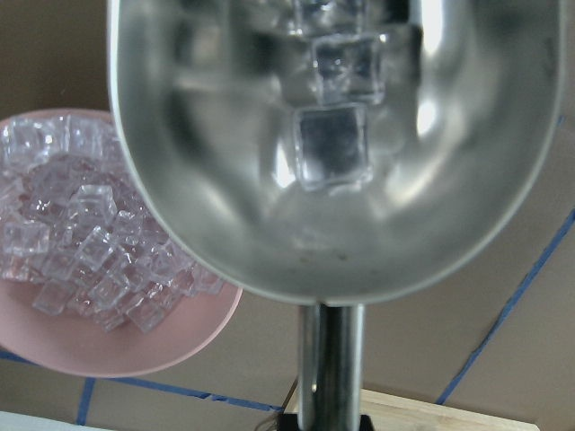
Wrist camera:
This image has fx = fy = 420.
pixel (x=417, y=37) distance from viewpoint ... 0.13 m
farther from lens, pixel (x=366, y=92) or pixel (x=159, y=362) ... pixel (x=159, y=362)
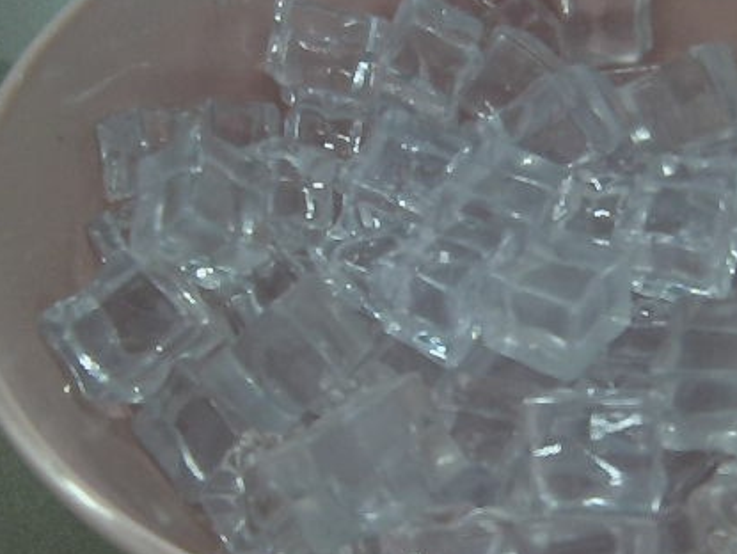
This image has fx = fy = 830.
pixel (x=641, y=77) distance from viewpoint ... 0.22 m
farther from lens, pixel (x=315, y=119) or pixel (x=711, y=510) ... pixel (x=315, y=119)
